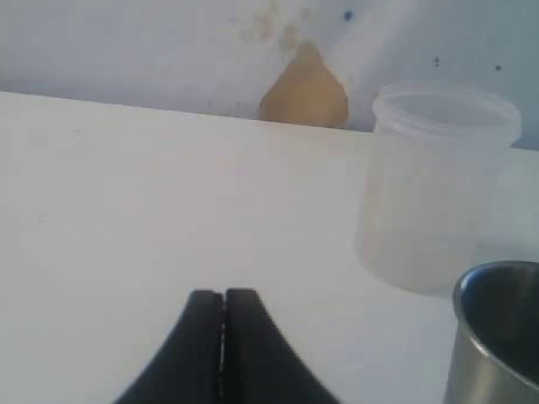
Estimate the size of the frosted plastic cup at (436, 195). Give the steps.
Physical size ≈ 16.1 cm
Edges: (424, 291), (451, 85)
Size in the image = √((451 - 424)² + (291 - 85)²) = 208 px
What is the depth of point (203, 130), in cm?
69.3
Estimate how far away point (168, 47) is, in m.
0.713
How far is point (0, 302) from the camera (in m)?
0.407
